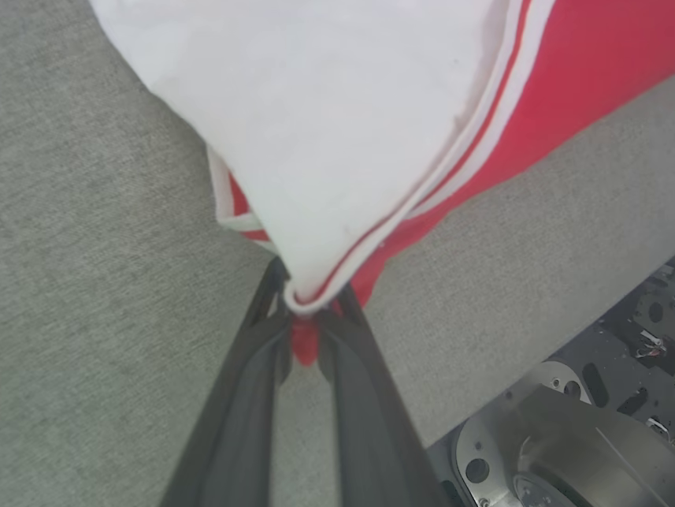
I'd like the distance from the camera to the spot at pixel (517,233). [cm] Digits only. Answer: 19
Guess how far the spot at pixel (143,217) is from the lens. [cm] Digits only. Answer: 14
The spot at pixel (589,157) vs the spot at pixel (273,37): is the first one nearer the camera? Answer yes or no. Answer: no
Taking the spot at pixel (608,77) as the closer one, how much farther is the spot at pixel (674,214) (cm)? Digits only. Answer: 6
Estimate the distance between the camera and the spot at pixel (114,228). [cm] Digits only. Answer: 13
Estimate the real-world distance between the spot at pixel (143,217) and the spot at pixel (517,233). [cm] Digits only. Answer: 16
How far does the spot at pixel (608,77) sit from the spot at pixel (589,157) (cm)? Digits only. Answer: 4
